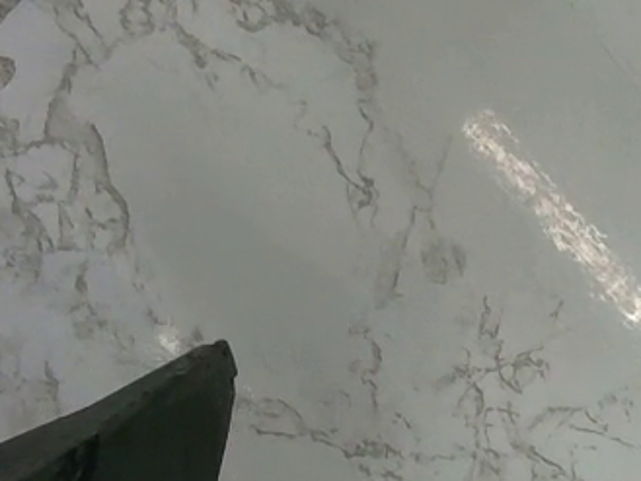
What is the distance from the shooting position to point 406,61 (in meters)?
0.217

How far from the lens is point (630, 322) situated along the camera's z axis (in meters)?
0.223

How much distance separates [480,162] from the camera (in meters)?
0.219

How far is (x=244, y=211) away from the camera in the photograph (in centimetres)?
21.8

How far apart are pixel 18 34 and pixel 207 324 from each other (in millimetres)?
90

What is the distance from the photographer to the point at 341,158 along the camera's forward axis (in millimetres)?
218

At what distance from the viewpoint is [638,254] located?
8.73 inches

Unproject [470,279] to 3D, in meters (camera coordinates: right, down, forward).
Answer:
(0.044, 0.011, 0.221)

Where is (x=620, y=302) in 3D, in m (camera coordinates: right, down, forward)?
(0.092, 0.019, 0.223)

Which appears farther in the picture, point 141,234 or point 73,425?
point 141,234

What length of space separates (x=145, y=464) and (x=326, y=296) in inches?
4.44

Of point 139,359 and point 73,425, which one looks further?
point 139,359

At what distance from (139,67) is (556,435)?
16.0 cm

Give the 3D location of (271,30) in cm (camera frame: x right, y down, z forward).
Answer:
(-1.3, -5.7, 21.6)

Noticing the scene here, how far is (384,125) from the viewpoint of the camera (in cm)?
21.8

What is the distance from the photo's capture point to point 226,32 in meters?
0.215

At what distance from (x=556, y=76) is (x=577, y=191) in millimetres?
35

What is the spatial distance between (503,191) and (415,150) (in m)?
0.028

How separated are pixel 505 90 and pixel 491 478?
0.381ft

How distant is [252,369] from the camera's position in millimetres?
221
